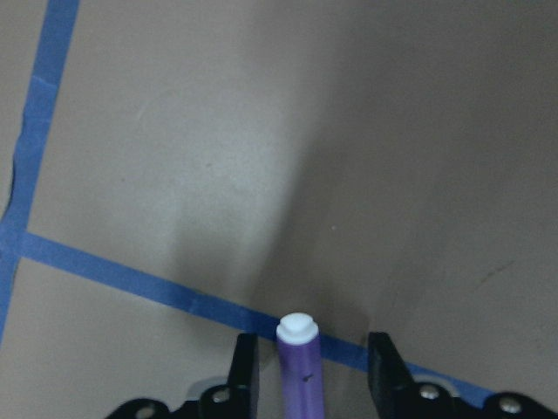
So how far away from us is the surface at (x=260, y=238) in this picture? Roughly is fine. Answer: Around 15 centimeters.
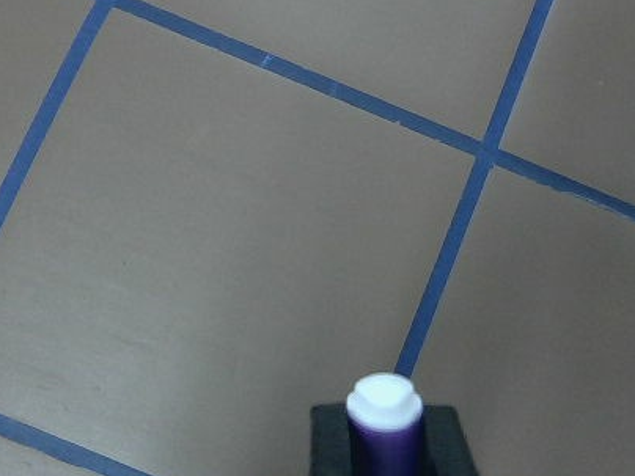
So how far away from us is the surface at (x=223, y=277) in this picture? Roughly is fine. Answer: Around 41 centimeters.
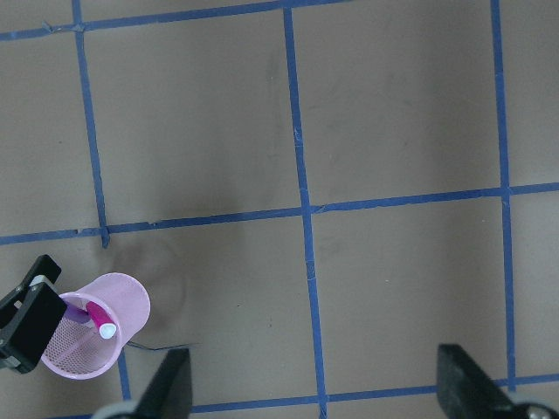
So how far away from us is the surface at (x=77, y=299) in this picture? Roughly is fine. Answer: Around 44 centimeters.
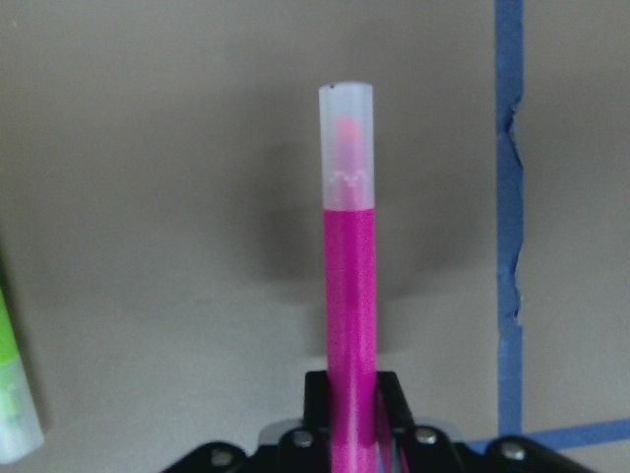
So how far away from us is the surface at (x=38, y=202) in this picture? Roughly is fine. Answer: Around 16 centimeters.
